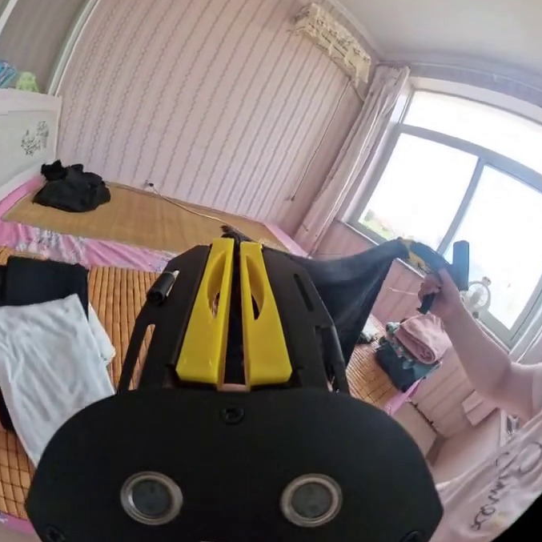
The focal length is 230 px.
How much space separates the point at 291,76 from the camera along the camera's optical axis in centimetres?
165.0

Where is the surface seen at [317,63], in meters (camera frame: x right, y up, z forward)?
(0.554, 2.057, 1.651)

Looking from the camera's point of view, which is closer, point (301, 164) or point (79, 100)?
point (79, 100)

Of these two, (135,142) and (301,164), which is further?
(301,164)

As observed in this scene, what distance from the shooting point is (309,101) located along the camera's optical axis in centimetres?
190.3

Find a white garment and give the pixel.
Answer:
[46,357]

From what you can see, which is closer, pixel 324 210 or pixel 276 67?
pixel 276 67

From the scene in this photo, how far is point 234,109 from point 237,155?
1.464 ft

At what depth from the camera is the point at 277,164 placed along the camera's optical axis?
7.232ft

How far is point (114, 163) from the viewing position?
1.421 m

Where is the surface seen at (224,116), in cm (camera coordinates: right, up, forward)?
(-38.3, 134.2, 164.2)

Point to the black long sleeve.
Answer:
(343, 290)

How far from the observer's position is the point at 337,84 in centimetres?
190.2

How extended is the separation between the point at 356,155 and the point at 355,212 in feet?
2.223

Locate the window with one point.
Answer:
[487, 213]

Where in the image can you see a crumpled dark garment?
(70,187)

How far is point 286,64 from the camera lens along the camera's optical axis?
1545 millimetres

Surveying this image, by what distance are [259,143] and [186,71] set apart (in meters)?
0.973

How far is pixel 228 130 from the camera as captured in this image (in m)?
1.743

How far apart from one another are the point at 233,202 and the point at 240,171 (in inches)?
13.40

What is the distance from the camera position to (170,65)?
113.4 centimetres
